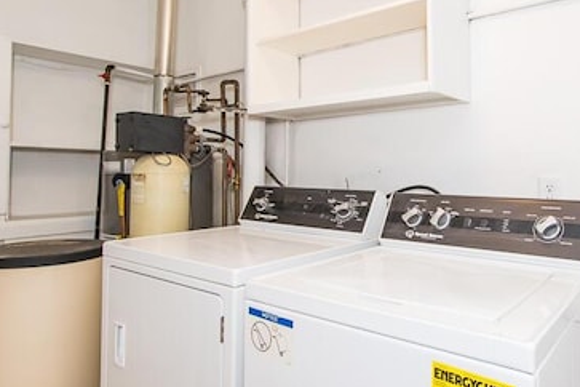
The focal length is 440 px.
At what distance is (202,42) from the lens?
2.92 m

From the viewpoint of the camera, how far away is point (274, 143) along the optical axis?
2.37 m

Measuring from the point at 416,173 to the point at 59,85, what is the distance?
99.2 inches

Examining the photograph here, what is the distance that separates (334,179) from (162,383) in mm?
1096

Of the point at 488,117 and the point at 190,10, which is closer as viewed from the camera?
the point at 488,117

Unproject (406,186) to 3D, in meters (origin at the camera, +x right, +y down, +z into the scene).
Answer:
(0.50, -0.03, 1.80)

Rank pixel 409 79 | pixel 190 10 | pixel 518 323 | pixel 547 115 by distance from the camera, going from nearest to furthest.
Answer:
pixel 518 323 → pixel 547 115 → pixel 409 79 → pixel 190 10

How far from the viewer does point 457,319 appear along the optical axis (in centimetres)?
79

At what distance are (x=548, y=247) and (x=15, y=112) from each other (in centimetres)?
309

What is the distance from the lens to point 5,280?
1.91 metres

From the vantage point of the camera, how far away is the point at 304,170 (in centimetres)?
225

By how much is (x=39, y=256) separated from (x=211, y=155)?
1.01 metres

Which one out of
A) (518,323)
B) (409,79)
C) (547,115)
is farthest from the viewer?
(409,79)

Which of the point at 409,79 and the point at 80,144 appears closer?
the point at 409,79

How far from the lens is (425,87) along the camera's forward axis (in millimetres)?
1424

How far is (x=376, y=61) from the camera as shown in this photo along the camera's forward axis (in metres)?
1.91

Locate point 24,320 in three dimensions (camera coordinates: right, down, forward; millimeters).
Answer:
(-989, 482, 1924)

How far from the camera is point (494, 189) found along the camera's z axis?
154 centimetres

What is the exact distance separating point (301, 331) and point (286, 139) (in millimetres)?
1429

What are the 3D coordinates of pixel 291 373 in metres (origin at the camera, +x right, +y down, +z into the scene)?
(0.01, 0.40, 1.03)

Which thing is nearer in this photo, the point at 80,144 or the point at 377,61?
the point at 377,61

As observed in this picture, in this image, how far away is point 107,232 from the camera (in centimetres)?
271

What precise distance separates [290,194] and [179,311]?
719mm
